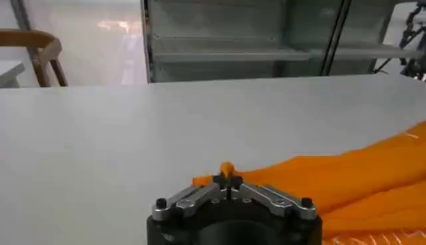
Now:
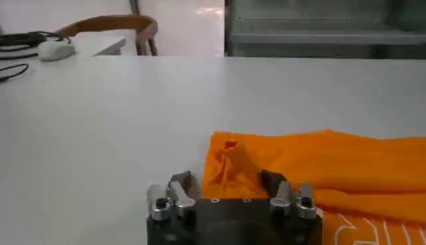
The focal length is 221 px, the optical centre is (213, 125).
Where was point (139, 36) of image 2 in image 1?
[37, 57]
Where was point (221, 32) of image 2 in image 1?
[137, 49]
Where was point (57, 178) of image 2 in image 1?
out of view
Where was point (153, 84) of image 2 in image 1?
[88, 123]
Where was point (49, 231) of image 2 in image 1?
out of view
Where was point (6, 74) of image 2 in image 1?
out of view
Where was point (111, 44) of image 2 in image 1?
[3, 71]
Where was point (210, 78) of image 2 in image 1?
[156, 109]
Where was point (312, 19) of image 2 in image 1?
[225, 38]
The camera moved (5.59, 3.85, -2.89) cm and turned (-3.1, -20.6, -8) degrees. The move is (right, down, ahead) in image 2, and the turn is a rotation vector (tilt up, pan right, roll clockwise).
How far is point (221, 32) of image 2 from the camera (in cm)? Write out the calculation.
In image 1: (137, 49)
Lens distortion: small
Without the rotation = (137, 49) rotated by (3.1, 20.6, 8) degrees = (230, 35)
Shift in x = 230 − 221 = 9 px, too small to triangulate
Estimated depth ≈ 160.9 cm
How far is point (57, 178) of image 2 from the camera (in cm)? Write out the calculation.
In image 1: out of view, so can't triangulate
Estimated depth ≈ 23.5 cm
